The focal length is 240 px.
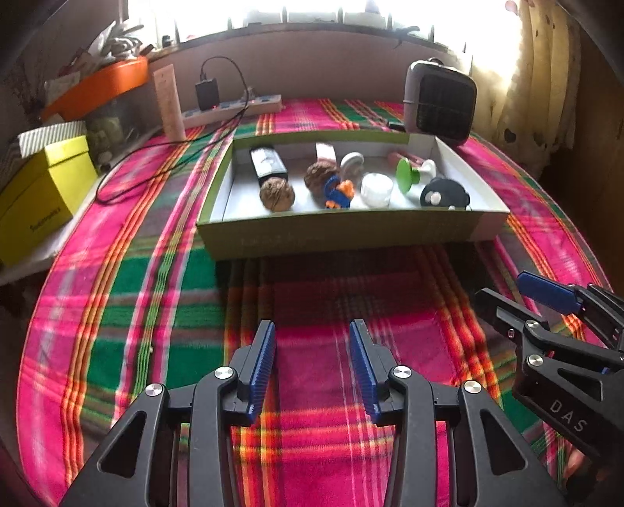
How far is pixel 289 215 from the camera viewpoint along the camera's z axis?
0.135 m

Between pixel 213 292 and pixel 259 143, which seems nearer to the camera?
pixel 213 292

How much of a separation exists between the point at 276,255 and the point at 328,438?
0.380ft

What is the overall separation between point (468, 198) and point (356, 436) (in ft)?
0.596

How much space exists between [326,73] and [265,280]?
0.585m

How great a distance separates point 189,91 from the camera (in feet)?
1.419

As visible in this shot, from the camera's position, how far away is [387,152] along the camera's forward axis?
24.6 cm

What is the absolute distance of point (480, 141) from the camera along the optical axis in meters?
0.364

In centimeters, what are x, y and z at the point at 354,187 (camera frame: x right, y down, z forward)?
(3.9, -7.2, 21.1)

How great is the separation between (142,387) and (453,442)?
0.155 m

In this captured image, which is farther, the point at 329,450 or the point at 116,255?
the point at 116,255

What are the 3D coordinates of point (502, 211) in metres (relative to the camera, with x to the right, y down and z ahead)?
(0.152, -0.043, 0.144)

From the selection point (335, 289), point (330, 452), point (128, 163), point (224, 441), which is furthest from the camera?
point (128, 163)

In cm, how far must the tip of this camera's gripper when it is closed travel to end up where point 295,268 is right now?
4.3

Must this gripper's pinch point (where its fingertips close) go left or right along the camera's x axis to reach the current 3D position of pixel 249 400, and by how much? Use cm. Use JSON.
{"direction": "left", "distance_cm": 2.0}

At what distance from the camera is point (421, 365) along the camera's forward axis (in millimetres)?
114

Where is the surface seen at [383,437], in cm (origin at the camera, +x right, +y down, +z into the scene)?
(3.4, 8.3, 9.1)

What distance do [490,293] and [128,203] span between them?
1.150ft

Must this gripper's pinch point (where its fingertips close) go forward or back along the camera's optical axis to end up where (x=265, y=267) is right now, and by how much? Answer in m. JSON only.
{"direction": "forward", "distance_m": 0.028}

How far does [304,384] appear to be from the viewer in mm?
111

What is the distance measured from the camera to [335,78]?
0.473 metres

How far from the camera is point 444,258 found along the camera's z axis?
0.160m

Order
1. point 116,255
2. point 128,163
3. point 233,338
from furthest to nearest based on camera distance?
point 128,163 > point 116,255 > point 233,338

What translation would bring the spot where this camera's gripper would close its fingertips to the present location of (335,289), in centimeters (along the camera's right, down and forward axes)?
(1.4, -2.0, 1.6)

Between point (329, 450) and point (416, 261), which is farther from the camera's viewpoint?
point (416, 261)

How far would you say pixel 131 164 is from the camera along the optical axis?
0.974 feet

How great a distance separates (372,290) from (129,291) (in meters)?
0.177
